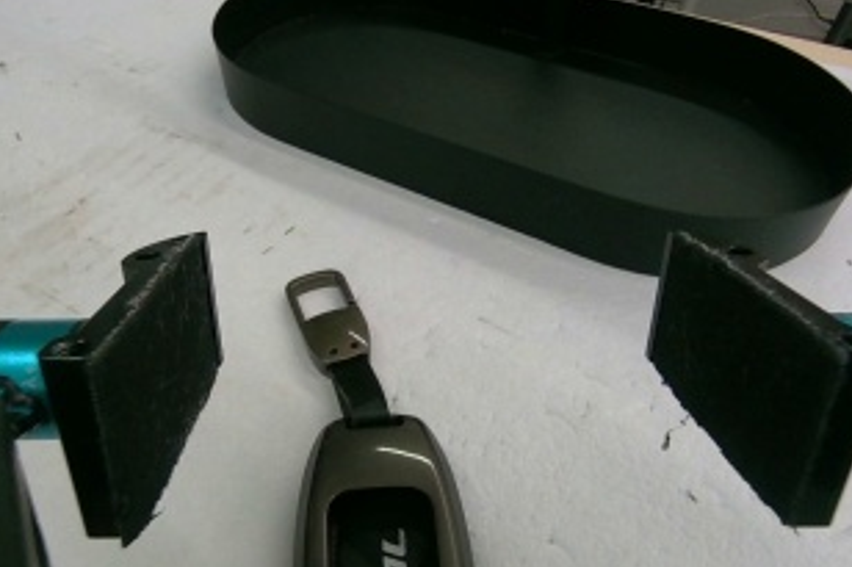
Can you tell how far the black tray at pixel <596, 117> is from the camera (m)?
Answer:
The depth is 0.288 metres.
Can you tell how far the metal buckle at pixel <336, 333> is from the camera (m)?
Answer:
The depth is 0.189 metres.
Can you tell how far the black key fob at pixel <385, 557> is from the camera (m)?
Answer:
The depth is 0.141 metres.
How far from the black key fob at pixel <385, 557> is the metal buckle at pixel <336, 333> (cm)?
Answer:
Roughly 7.1 centimetres in a straight line.
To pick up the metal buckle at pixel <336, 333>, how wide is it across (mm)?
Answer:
It measures about 20 millimetres.
